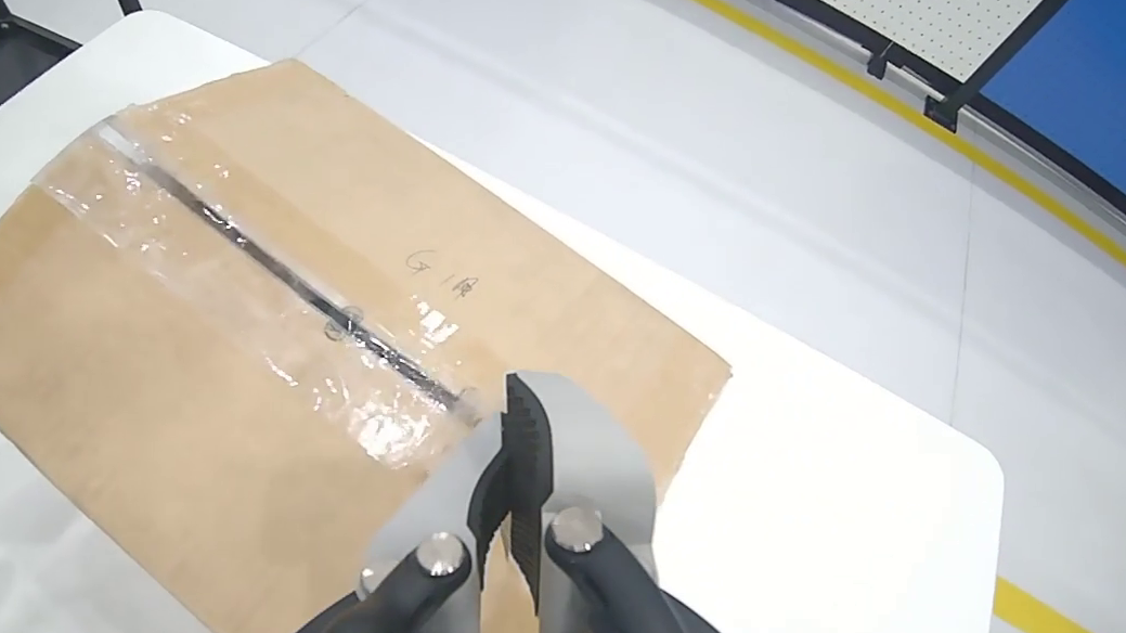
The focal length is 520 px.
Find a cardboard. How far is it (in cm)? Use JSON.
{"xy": [198, 410], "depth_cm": 21.1}
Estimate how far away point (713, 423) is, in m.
0.442
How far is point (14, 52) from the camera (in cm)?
71.9
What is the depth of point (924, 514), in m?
0.449
